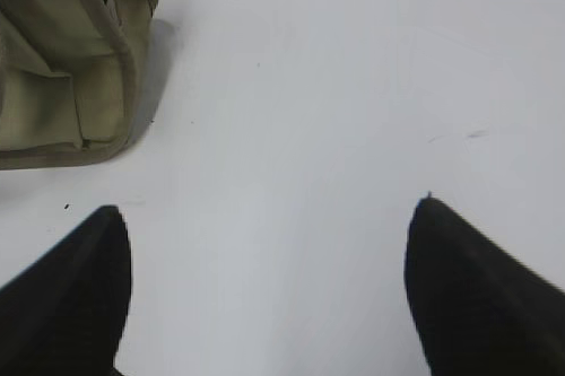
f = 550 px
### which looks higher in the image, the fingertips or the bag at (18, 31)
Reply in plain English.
In the image, the bag at (18, 31) appears higher than the fingertips.

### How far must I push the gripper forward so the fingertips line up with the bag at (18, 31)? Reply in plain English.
0.230 m in the pointing direction.

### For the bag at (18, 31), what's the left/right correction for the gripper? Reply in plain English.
Estimate: 0.144 m to the left.

